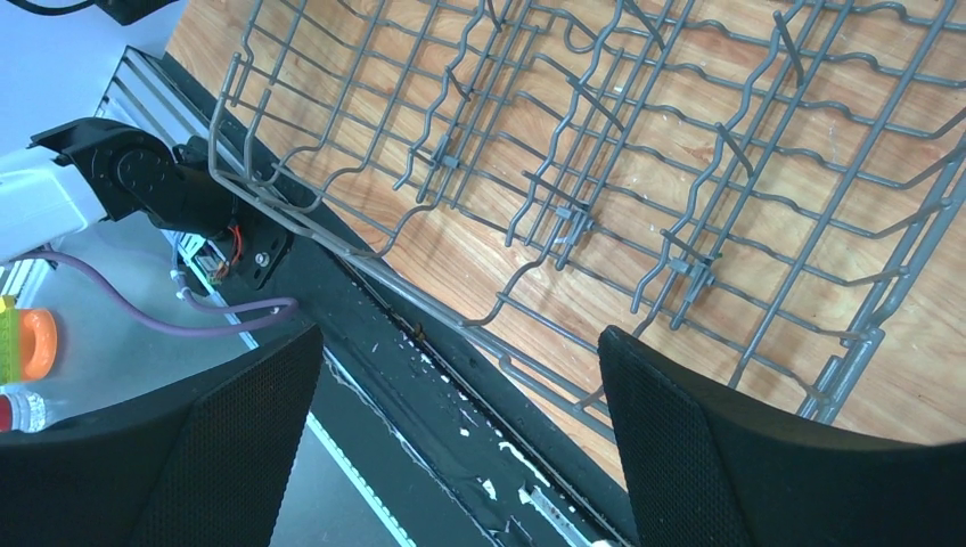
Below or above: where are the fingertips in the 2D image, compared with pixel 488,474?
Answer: above
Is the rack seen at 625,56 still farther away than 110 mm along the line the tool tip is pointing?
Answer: yes
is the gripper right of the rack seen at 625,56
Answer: no
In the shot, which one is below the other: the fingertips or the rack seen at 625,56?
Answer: the fingertips
